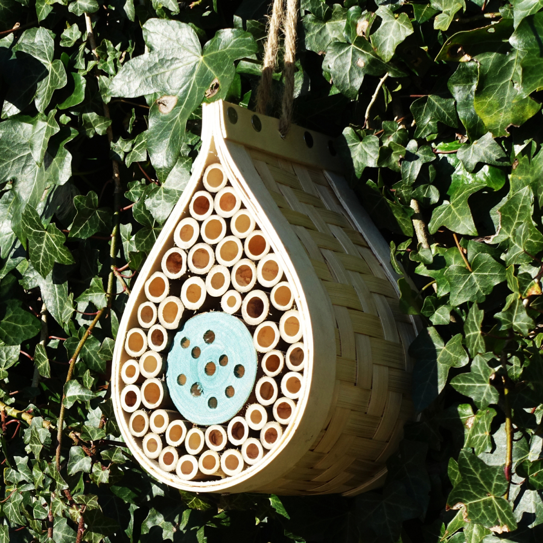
**Question:** How broad is the bamboo tube at (244, 275)? (Unit: centimetres) Answer in a sentence.
**Answer:** That'd be about 1.9 cm.

